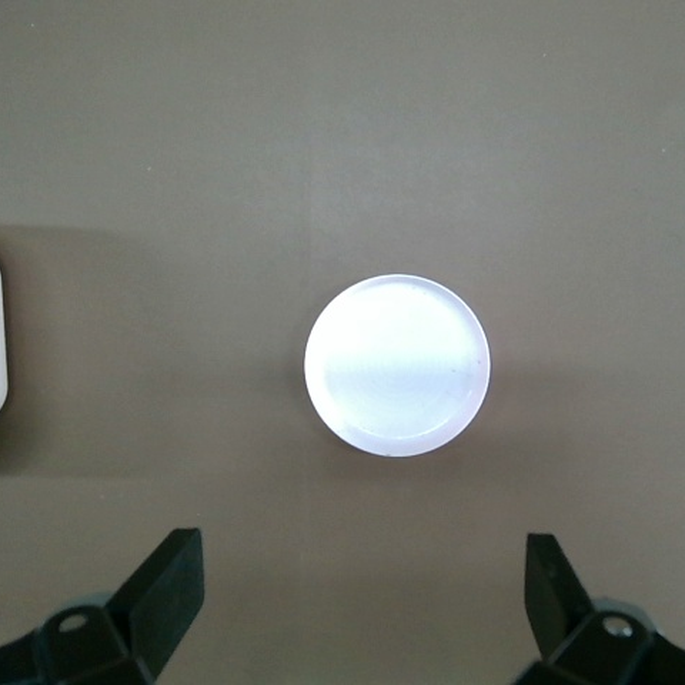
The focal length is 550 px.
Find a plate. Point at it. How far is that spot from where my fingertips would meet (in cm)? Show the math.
Where the fingertips would meet: at (369, 545), depth: about 16.4 cm
Plate: at (397, 360), depth: about 56.9 cm
Forward = object depth - fingertip depth = 56.9 - 16.4 = 40.5 cm
Right of the fingertips: about 0.2 cm
Down from the fingertips: about -4.4 cm
Total distance = sqrt(forward^2 + right^2 + down^2) = sqrt(40.5^2 + 0.2^2 + (-4.4)^2) = 40.7 cm
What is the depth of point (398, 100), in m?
0.534
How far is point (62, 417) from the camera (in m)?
0.572
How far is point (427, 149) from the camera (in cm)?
54.1
